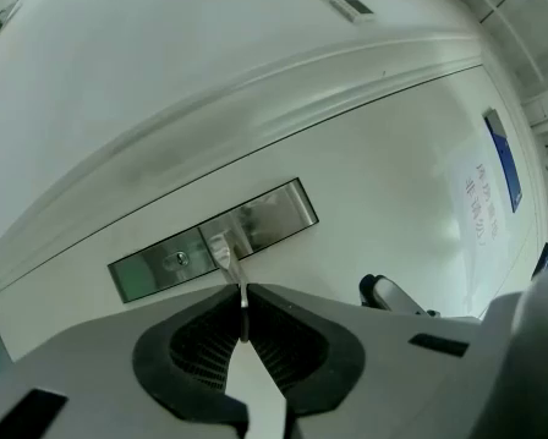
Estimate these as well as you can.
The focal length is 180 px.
Ranking the white door at column 377, row 118 and the small round keyhole at column 180, row 259 by depth, the farther comes out as the white door.
Along the camera's viewing axis, the steel lock plate at column 212, row 240 is 24 cm out.
The estimated depth of pixel column 197, row 154 from the camera is 23 cm.
In the real scene, the steel lock plate at column 212, row 240 and the white door at column 377, row 118 are separated by 33 cm, point to point.
Comparing how far pixel column 185, row 100 and pixel column 269, row 28 are from the camera, the nearer is pixel column 185, row 100.
The image puts pixel column 297, row 197 at a depth of 25 cm.
The distance between the lens and pixel column 78, row 240 is 22 cm.
